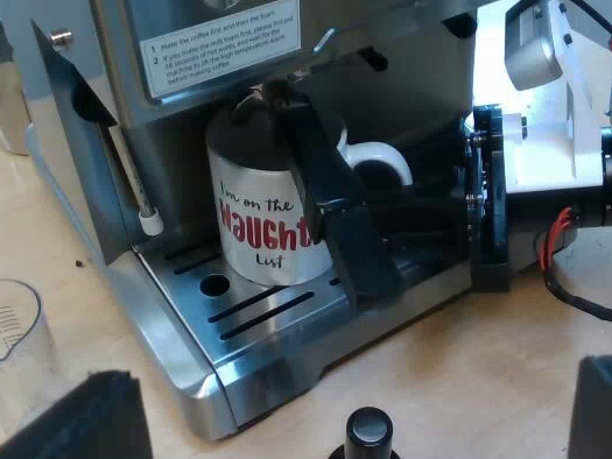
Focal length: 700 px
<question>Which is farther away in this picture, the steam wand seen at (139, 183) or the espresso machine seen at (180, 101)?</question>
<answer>steam wand</answer>
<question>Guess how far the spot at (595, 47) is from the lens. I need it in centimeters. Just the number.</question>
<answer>75.9</answer>
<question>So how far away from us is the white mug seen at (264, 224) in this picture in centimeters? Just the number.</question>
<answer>40.8</answer>
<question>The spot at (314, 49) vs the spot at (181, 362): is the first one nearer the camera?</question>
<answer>yes</answer>
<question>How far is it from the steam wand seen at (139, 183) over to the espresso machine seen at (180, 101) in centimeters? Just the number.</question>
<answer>14.7</answer>
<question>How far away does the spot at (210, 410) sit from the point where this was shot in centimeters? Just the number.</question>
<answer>40.4</answer>
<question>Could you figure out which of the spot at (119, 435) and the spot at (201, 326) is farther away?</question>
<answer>spot at (201, 326)</answer>
